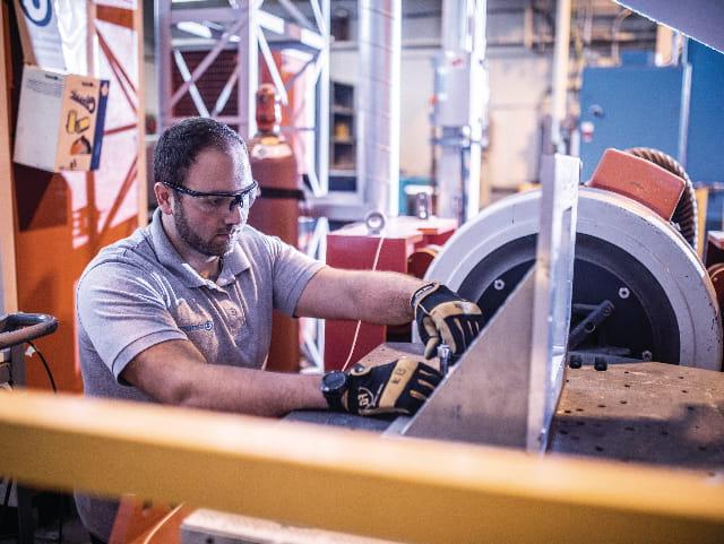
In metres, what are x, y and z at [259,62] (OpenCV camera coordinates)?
(-0.88, -1.80, 5.80)

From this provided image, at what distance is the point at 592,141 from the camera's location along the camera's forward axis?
543cm

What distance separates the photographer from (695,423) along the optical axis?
1.29 m

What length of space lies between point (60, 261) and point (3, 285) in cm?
43

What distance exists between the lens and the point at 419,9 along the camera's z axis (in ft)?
41.8

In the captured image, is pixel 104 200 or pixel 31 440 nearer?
pixel 31 440

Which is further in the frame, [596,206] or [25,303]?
[25,303]

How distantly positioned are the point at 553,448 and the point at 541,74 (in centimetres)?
1237

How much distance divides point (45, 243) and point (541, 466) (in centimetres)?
303

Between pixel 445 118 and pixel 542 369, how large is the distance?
3955mm

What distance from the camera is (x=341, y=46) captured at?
13.3 metres

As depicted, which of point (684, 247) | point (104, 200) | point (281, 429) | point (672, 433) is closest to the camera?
point (281, 429)

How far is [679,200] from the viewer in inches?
81.0

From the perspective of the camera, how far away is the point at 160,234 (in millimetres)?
1896

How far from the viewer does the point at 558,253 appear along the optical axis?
3.48ft

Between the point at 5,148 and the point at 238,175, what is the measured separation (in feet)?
5.05

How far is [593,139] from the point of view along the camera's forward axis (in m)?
5.44

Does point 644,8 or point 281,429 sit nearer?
point 281,429

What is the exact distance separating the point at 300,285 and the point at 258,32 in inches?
139

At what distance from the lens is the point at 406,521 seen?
551 millimetres

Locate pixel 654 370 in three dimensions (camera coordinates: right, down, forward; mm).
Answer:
(710, 239, 1642)

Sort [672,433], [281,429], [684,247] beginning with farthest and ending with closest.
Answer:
[684,247] → [672,433] → [281,429]

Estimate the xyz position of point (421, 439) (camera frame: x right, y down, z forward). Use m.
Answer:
(0.09, 0.27, 1.07)
